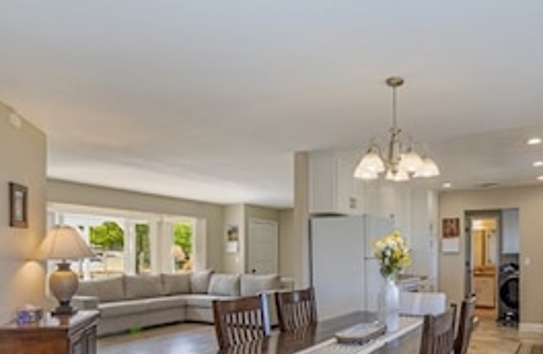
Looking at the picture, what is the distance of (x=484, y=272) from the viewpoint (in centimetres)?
829

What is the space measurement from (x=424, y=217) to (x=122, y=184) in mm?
4911

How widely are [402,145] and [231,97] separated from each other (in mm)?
1992

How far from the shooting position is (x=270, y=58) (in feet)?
9.68

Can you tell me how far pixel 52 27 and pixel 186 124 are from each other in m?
1.76

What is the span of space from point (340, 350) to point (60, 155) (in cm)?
460

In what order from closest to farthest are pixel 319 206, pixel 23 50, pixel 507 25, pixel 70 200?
pixel 507 25 → pixel 23 50 → pixel 319 206 → pixel 70 200

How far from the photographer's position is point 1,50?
9.83 ft

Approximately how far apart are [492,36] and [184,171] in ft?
16.0

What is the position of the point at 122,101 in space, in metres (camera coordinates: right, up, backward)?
(-1.07, 0.50, -3.82)

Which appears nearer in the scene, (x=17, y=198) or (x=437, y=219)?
(x=17, y=198)

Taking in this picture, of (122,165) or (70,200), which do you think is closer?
(122,165)

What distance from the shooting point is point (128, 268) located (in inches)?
374

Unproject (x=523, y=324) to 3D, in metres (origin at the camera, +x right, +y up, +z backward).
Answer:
(4.02, -2.35, -6.95)

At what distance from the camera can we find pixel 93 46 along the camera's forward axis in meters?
2.88

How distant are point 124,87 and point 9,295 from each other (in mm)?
1848

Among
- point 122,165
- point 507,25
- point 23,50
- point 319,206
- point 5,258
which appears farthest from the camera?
point 122,165

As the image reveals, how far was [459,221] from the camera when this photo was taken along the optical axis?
318 inches

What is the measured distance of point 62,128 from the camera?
4627 mm

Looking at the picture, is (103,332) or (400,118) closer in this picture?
(400,118)

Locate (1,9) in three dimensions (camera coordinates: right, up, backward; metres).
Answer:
(-1.23, 0.73, -2.53)

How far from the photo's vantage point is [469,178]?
6.95m

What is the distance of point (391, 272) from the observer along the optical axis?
285 cm
